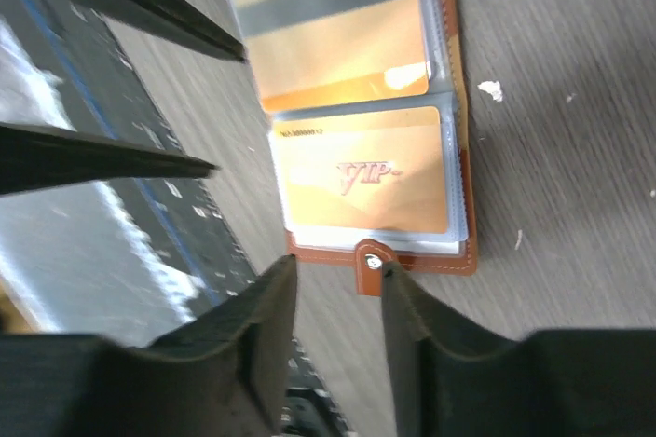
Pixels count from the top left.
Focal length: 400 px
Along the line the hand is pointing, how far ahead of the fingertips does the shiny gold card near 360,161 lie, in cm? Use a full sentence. The along-axis distance from the fingertips to the shiny gold card near 360,161 works out to 5.5 cm.
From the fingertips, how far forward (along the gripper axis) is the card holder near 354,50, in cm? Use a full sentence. Looking down the gripper's axis, the fingertips are behind the card holder near 354,50 by 7.4 cm.
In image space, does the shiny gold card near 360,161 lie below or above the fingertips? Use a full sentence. In the image, the shiny gold card near 360,161 is above the fingertips.
